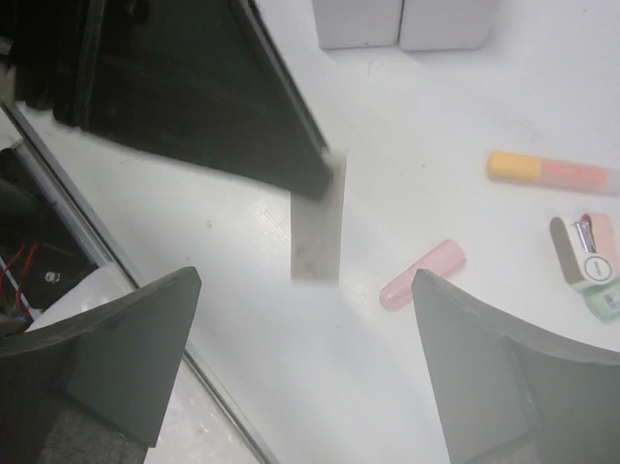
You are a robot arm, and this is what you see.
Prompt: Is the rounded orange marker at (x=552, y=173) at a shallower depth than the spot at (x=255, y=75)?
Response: Nope.

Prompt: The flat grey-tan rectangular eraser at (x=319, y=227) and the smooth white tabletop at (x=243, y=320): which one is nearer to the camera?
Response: Pretty sure it's the flat grey-tan rectangular eraser.

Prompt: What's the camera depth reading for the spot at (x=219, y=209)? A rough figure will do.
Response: 15 inches, roughly.

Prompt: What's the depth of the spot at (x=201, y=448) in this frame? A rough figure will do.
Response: Its depth is about 12 inches.

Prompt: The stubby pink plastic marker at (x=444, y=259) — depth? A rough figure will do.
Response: Close to 13 inches.

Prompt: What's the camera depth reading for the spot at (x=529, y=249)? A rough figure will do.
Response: Somewhere near 13 inches.

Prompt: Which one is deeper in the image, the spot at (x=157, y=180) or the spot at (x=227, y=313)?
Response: The more distant is the spot at (x=157, y=180).

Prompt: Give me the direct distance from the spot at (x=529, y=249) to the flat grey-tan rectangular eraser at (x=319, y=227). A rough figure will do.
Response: Estimated: 11 inches.

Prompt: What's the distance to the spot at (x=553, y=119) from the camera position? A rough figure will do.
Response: About 15 inches from the camera.

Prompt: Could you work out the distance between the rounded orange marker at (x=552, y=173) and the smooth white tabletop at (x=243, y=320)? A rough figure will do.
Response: It comes to 12 inches.

